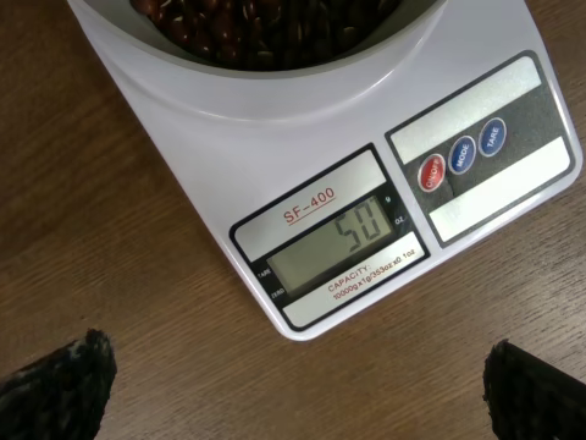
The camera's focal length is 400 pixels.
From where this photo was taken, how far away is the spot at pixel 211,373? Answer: About 19.1 centimeters.
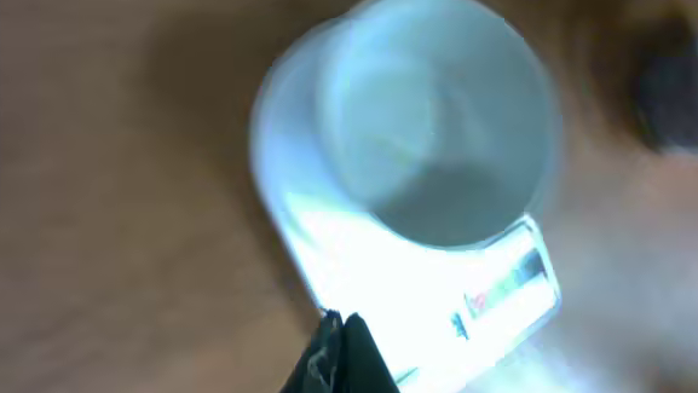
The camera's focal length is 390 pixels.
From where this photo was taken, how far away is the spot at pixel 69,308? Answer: About 19.2 centimeters.
